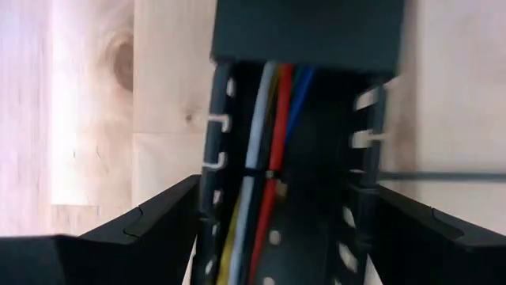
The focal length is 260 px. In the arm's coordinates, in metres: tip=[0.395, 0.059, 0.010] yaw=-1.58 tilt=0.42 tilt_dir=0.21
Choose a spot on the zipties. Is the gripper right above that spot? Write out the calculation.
Zipties: at (255, 171)
Going straight down, the gripper lands at: (278, 189)
Gap right in the image ≈ -0.009 m
Gap up in the image ≈ 0.008 m
Image right, in the arm's axes = (cos(yaw), sin(yaw)) = (cos(-1.58), sin(-1.58)) = (-0.009, -1.000)
Image up, in the arm's axes = (-sin(yaw), cos(yaw)) = (1.000, -0.009)
Move = gap right × image right + gap up × image up = -0.009 × (-0.009, -1.000) + 0.008 × (1.000, -0.009) = (0.008, 0.009) m
Target = tip + move = (0.395, 0.059) + (0.008, 0.009) = (0.403, 0.068) m
Distance to move = √(0.008² + 0.009²) = 0.012 m
Lined up (within 0.02 m)? 0.012 < 0.02, so yes
